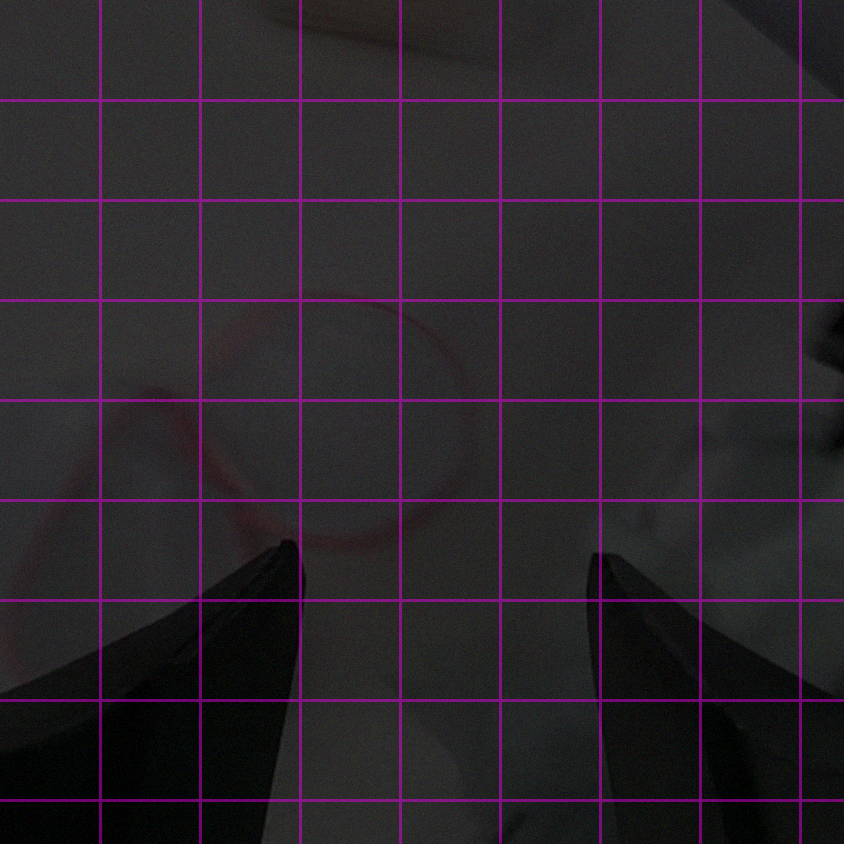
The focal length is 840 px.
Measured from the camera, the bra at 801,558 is 7.2 inches away.
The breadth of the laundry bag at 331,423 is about 6.5 inches.
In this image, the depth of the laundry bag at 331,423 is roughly 20.1 inches.
